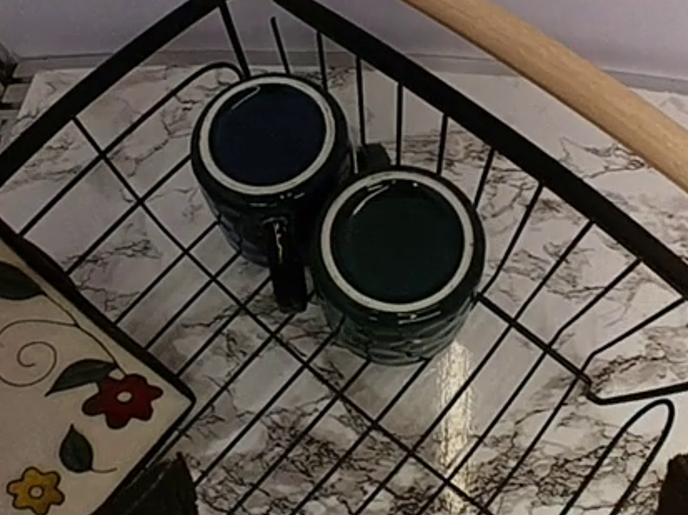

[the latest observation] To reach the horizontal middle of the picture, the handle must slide left.
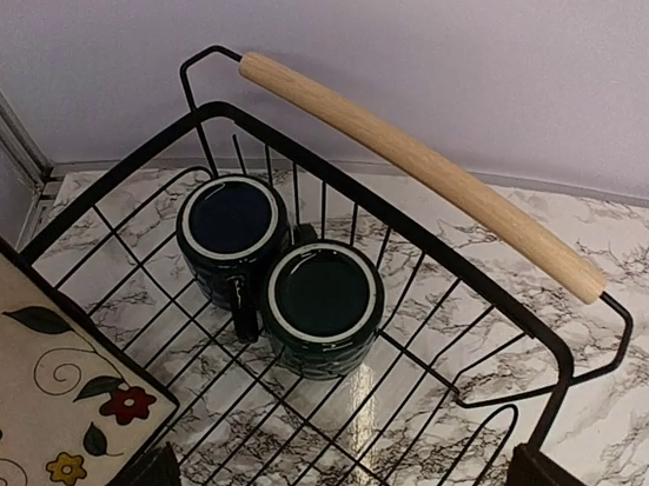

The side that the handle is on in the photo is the right.
